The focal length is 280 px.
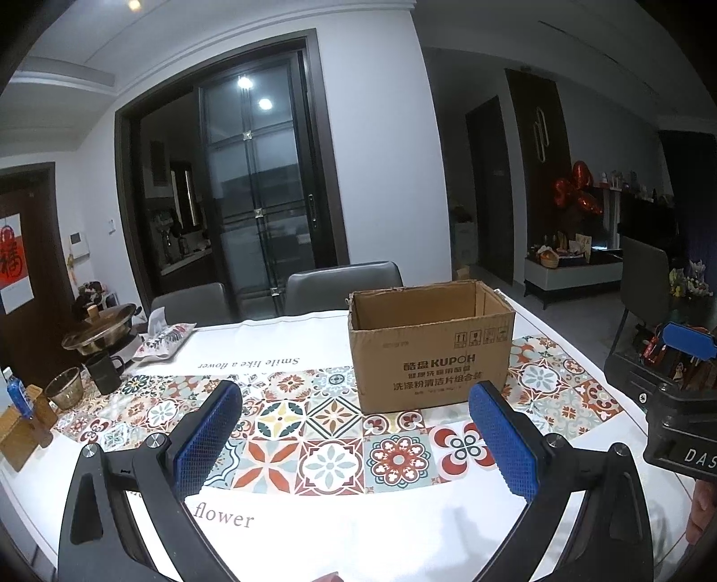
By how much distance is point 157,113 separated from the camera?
166.3 centimetres

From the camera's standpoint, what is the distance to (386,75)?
113.7cm

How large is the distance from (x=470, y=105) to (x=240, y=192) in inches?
117.60

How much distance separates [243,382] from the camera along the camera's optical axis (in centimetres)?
52.7

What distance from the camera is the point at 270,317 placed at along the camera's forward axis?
5.918ft

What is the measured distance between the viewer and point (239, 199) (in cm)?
149.9

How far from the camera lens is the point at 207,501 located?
0.851 feet

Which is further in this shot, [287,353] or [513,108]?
[513,108]

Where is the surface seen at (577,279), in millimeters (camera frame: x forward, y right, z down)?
(1940, 2070, -232)

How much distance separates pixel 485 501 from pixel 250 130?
1.865 metres

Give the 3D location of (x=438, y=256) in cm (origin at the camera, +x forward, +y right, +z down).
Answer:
(154.5, 48.3, -27.9)

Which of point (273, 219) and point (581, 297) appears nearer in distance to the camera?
point (273, 219)

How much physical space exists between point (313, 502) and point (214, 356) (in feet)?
1.650

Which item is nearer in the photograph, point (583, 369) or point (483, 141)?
point (583, 369)

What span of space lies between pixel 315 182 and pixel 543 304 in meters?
2.165

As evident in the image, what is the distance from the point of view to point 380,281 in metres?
0.852

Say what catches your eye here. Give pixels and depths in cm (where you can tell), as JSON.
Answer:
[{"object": "black mug", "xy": [105, 371]}, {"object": "snack bag", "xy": [164, 340], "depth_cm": 64.3}, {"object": "metal pot", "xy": [98, 329]}, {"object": "table", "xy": [403, 514], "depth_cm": 23.9}, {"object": "glass bowl", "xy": [64, 387]}]

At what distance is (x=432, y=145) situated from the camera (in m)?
1.301
